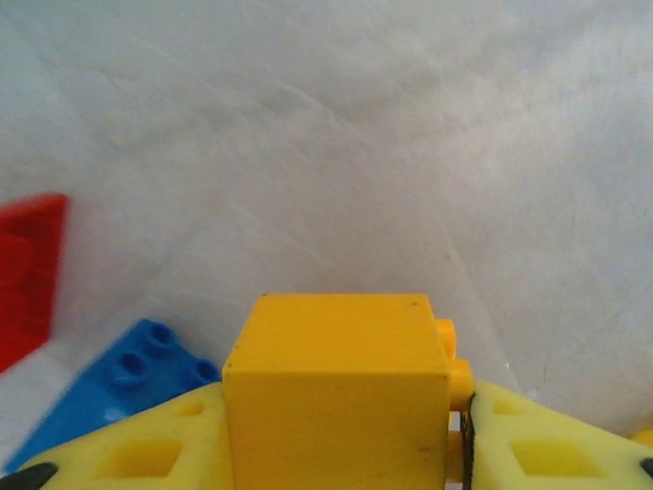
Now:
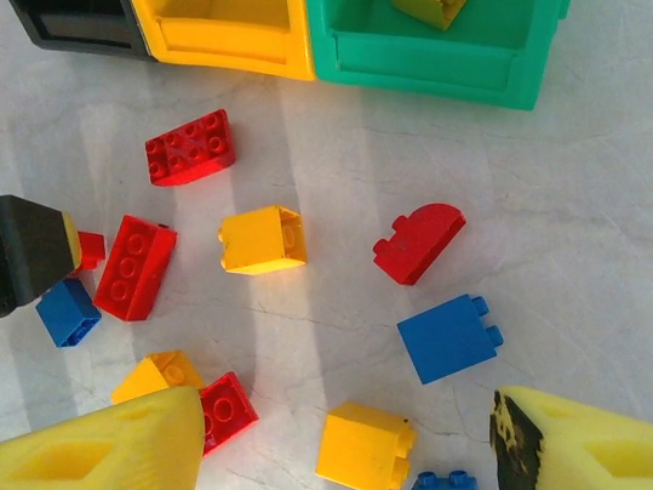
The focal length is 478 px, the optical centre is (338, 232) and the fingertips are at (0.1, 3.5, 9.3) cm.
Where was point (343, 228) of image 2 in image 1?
out of view
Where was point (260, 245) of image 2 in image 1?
out of view
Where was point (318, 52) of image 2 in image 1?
out of view
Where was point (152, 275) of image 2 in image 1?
out of view
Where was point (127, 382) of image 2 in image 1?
out of view
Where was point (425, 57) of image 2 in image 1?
out of view
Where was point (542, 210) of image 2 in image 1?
[178, 122]
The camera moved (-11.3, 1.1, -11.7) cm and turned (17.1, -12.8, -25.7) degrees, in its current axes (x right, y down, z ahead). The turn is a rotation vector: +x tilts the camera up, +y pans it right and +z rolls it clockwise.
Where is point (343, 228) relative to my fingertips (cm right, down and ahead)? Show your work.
In image 1: out of view, so can't triangulate
Depth ≈ 28.7 cm
Right of the camera = (x − centre x) × depth / focal length = (343 − 338) × 28.7 / 478 = 0.3 cm
Down from the camera = (y − centre y) × depth / focal length = (228 − 232) × 28.7 / 478 = -0.2 cm
Offset = (right, down, depth) − fingertips = (0.3, -0.2, 28.7) − (0.1, 3.5, 9.3) = (0.2, -3.7, 19.4) cm
Between the fingers? no
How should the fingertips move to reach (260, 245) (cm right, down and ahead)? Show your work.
In image 1: out of view, so can't triangulate
Depth ≈ 26.8 cm
Right of the camera = (x − centre x) × depth / focal length = (260 − 338) × 26.8 / 478 = -4.4 cm
Down from the camera = (y − centre y) × depth / focal length = (245 − 232) × 26.8 / 478 = 0.7 cm
Offset = (right, down, depth) − fingertips = (-4.4, 0.7, 26.8) − (0.1, 3.5, 9.3) = (-4.5, -2.8, 17.5) cm
Between the fingers? no
